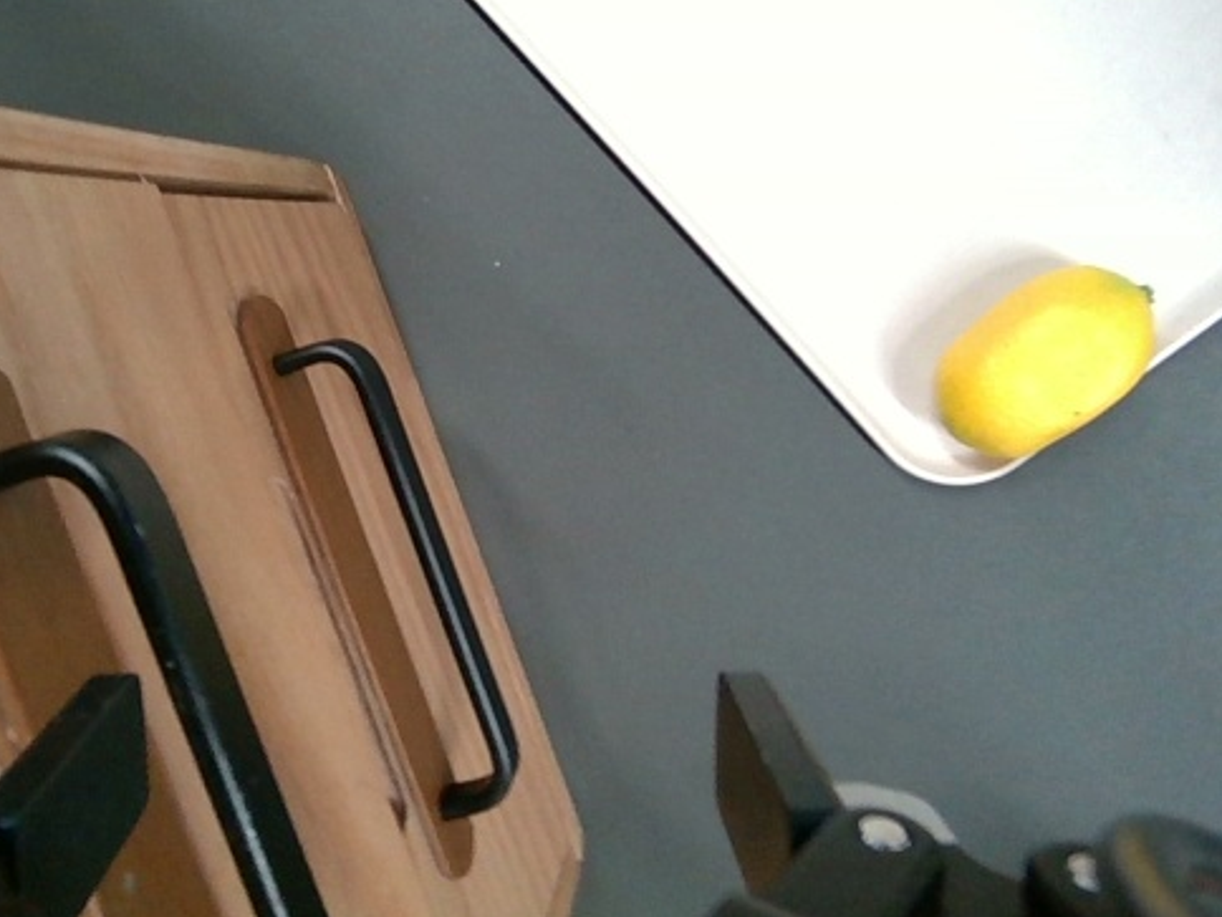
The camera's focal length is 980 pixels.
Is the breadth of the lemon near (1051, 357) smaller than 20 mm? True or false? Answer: false
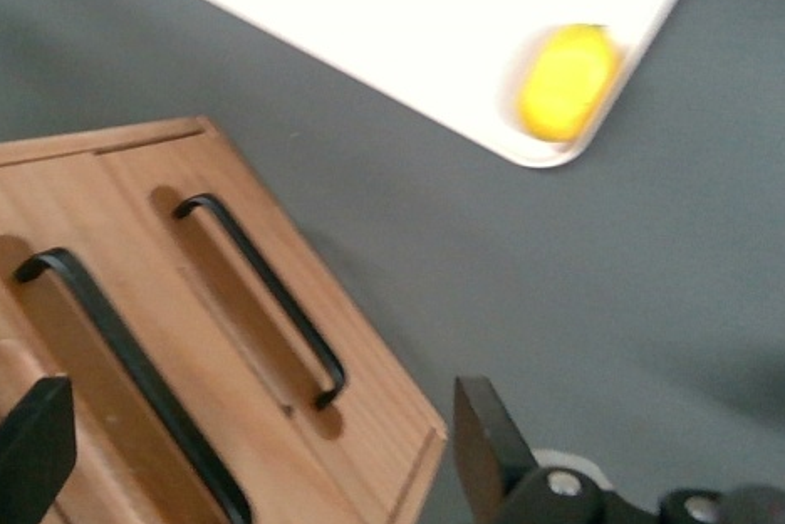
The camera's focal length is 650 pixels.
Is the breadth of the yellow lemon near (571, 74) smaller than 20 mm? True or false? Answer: false
